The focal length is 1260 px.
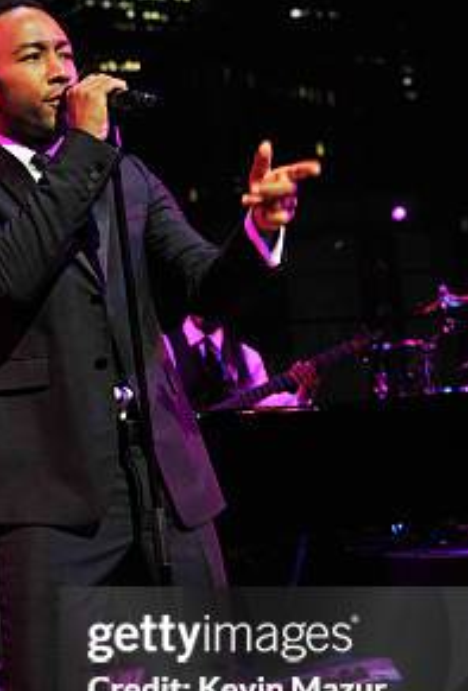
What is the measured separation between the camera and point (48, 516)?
215cm

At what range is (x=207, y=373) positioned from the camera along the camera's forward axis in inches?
242

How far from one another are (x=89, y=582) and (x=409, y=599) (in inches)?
135

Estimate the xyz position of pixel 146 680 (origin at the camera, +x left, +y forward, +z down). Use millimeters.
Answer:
(161, 2284, 616)

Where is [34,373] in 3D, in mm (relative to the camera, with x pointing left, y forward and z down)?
(352, 2207, 50)

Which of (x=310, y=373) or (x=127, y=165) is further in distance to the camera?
(x=310, y=373)

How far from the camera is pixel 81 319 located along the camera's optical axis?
2231 mm

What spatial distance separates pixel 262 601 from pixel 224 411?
6.06ft

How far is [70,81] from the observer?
2.35m

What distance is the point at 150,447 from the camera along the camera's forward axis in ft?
7.06

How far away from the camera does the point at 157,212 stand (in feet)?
8.22

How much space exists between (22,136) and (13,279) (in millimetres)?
413

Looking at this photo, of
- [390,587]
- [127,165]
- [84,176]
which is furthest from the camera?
[390,587]

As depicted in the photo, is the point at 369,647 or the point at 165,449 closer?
the point at 165,449

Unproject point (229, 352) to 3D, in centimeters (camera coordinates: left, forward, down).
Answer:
(3, 635, 4)

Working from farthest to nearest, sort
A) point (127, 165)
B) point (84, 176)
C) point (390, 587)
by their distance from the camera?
1. point (390, 587)
2. point (127, 165)
3. point (84, 176)

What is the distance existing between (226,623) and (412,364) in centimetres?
597

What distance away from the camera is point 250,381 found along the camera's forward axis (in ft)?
21.2

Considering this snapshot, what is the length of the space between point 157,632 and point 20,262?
0.71 metres

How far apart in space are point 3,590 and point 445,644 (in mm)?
3390

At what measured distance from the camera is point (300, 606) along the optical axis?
19.7 ft

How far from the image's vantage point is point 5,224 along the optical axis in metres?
2.13

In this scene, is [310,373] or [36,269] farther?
[310,373]
